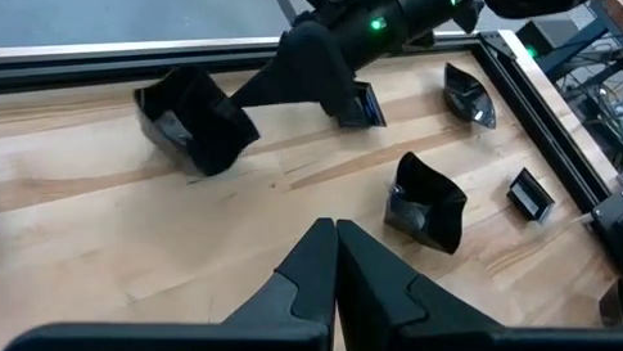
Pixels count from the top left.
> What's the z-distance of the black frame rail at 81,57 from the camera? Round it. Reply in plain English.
It's 13 inches away.
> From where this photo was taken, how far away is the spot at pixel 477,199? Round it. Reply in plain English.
Somewhere near 20 inches.
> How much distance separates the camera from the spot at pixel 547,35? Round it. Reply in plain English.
It's roughly 75 inches from the lens.
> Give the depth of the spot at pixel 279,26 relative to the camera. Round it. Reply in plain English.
75 inches.
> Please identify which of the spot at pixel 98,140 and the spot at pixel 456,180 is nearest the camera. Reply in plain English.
Should be the spot at pixel 98,140.
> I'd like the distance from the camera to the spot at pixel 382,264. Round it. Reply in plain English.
Approximately 3 inches.
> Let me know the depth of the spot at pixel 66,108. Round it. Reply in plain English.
The spot at pixel 66,108 sits about 13 inches away.
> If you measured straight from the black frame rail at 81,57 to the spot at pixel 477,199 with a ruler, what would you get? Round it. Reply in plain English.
Around 18 inches.
